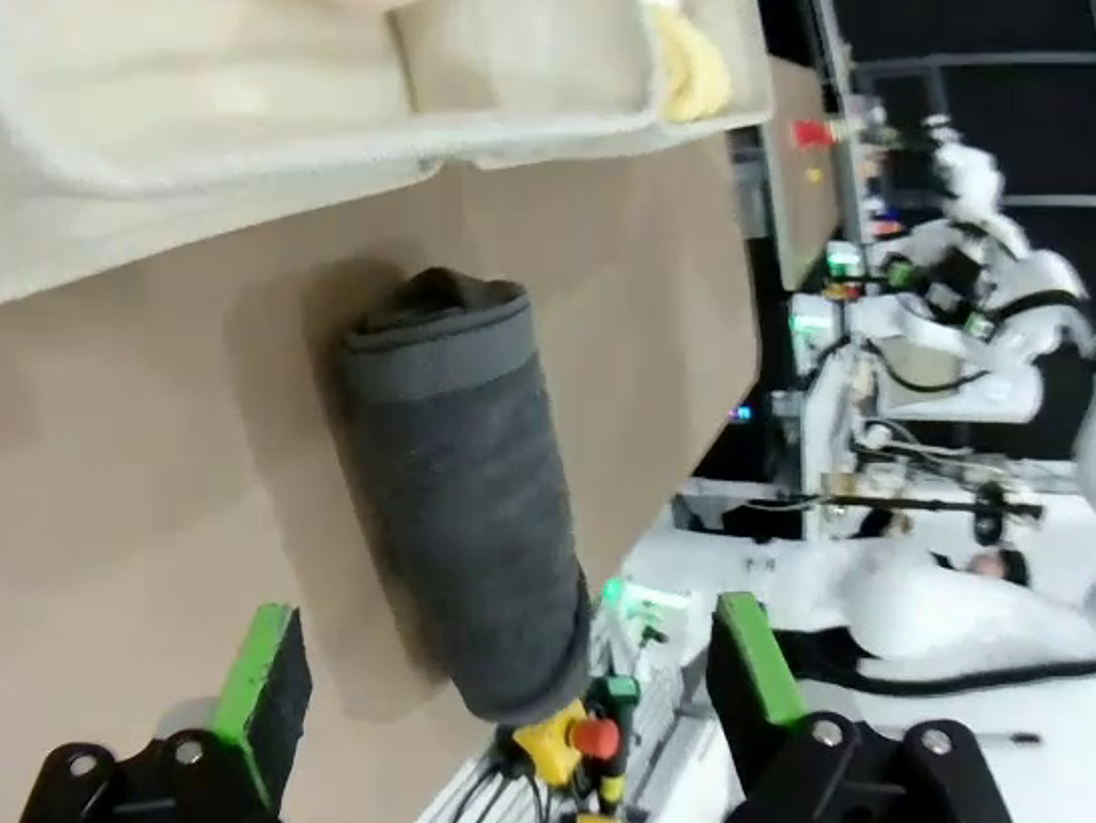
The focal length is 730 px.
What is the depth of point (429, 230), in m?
0.368
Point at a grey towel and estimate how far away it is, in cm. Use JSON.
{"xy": [461, 494], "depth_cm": 29.7}
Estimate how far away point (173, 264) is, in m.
0.248
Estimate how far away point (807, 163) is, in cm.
194.2
